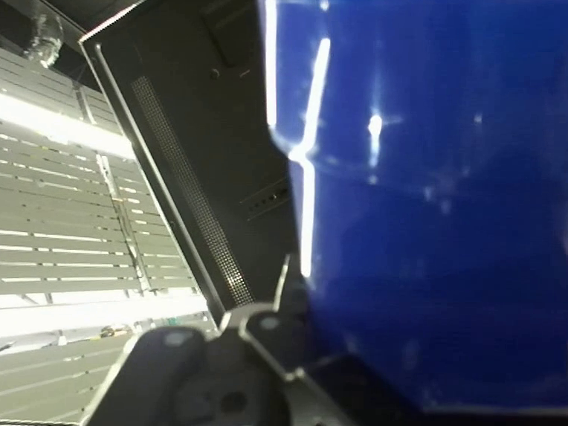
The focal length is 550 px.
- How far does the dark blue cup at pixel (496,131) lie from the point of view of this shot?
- 0.08m
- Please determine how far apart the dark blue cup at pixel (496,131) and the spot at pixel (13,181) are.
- 3.65m
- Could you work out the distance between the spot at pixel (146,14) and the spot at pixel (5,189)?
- 2.63m
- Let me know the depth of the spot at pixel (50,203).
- 3.54m
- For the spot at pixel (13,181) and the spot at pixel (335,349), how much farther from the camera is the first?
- 3.24m
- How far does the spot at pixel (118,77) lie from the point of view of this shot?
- 1.05m
